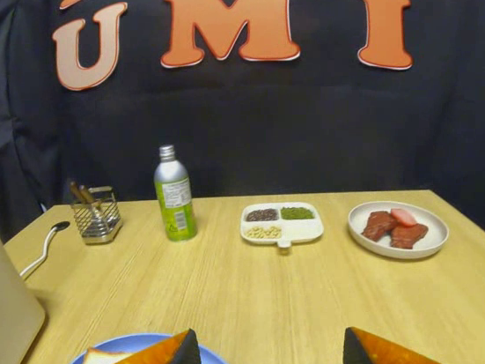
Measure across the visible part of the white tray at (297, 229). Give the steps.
Actual span ≈ 16.5 cm
Opposite edges: (239, 227), (321, 223)
Span in pixels = √((321 - 239)² + (227 - 223)²) = 82 px
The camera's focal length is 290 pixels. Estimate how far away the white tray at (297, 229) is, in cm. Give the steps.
Distance = focal length · actual span / span in pixels = 290 · 16.5 / 82 = 58.4 cm
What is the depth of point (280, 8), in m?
0.540
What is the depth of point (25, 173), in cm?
75.6
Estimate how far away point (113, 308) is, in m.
0.360
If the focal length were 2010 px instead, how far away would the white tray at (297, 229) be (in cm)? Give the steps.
Distance = focal length · actual span / span in pixels = 2010 · 16.5 / 82 = 404.5 cm
